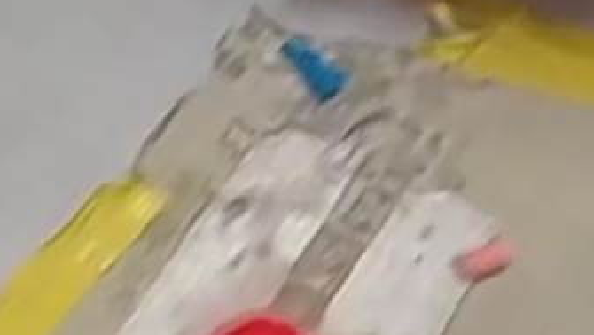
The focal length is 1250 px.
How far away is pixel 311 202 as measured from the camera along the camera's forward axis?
0.941 ft

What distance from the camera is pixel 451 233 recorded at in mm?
286

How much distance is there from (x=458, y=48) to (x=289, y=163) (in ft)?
0.174

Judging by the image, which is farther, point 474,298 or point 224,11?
point 224,11

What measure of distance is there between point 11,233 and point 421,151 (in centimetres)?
9.7

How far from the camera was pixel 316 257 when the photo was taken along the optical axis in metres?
0.281

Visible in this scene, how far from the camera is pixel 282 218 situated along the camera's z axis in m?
0.284

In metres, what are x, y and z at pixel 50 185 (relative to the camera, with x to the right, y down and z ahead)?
(-0.057, 0.004, 0.286)

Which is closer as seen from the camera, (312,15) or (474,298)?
(474,298)

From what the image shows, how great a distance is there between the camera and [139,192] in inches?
11.12

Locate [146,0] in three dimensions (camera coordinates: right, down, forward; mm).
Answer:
(-38, -42, 315)

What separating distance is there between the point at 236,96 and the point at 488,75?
0.063 m

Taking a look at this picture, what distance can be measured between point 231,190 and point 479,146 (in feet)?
0.200

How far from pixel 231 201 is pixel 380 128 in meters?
0.042

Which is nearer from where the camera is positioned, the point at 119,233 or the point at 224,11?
the point at 119,233

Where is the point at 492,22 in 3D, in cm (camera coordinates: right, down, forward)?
(4.8, -3.6, 31.6)

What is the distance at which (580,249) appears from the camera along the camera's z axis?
29.3cm

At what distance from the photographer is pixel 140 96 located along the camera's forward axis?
0.298 m

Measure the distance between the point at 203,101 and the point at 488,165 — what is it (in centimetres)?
6.9

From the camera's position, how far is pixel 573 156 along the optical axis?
302 mm

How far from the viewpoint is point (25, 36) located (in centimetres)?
30.6
